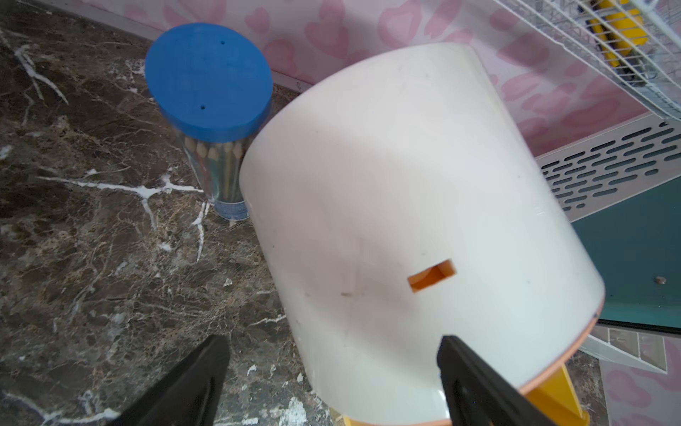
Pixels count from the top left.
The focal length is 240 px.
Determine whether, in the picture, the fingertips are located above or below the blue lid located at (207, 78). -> Below.
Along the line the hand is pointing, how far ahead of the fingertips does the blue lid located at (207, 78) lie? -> 9.4cm.
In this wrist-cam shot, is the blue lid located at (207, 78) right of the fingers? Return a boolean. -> False
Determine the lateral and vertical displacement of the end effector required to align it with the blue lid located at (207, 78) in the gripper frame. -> Left 7.3cm; up 9.1cm.
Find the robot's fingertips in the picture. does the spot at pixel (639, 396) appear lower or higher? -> Lower.
